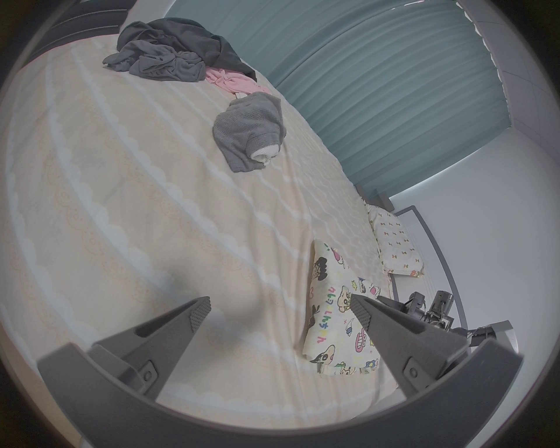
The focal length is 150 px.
### In this picture, how far from the camera is point (329,211)? Measure in mm.
461 millimetres

### Out of point (369,278) and point (399,126), which is closer in?
Point (369,278)

### Which sits further from the lens, point (267,110) or point (225,329)?
Point (267,110)

### Guess how far point (372,216) is from the lens. Measure in mm.
1145 millimetres

### 500 millimetres — is point (412,237) closer than that to the camera? Return a boolean.
False

### Give the 3D distance separating point (329,211) and point (399,126). Measure in mm.
1417 millimetres

